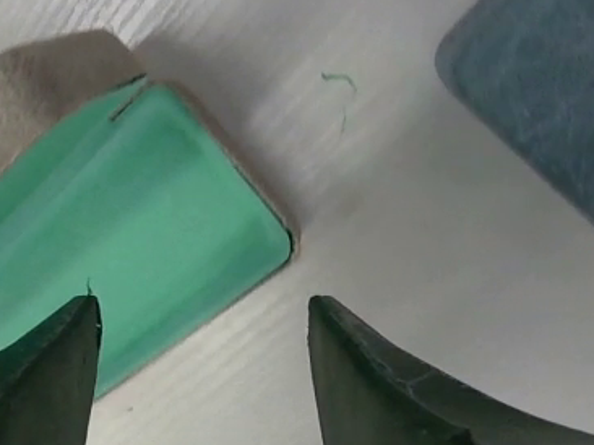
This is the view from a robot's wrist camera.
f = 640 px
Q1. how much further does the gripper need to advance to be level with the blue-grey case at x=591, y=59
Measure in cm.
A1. Approximately 3.3 cm

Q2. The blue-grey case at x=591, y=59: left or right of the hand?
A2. Right

